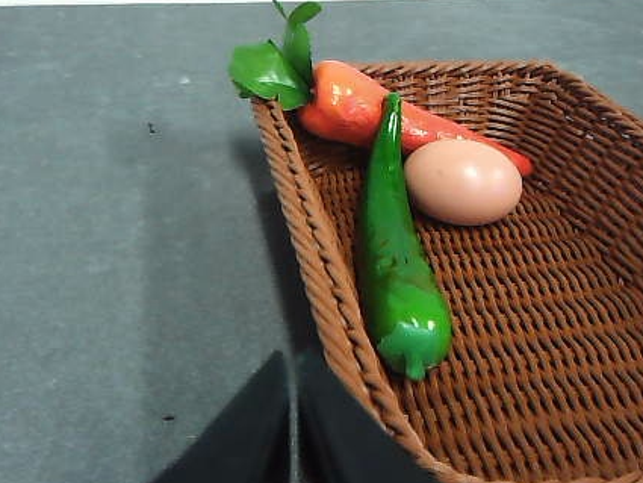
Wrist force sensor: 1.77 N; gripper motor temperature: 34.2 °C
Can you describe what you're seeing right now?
I see a brown woven basket on a grey surface, holding a green pepper, an orange-red carrot-like item with green leaves, and a light brown egg.
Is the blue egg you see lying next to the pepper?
The egg is light brown, not blue, but yes.
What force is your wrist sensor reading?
1.77 N
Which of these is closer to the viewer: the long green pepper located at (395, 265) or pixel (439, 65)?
The long green pepper located at (395, 265).
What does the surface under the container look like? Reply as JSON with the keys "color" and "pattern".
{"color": "grey", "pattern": "mostly plain"}
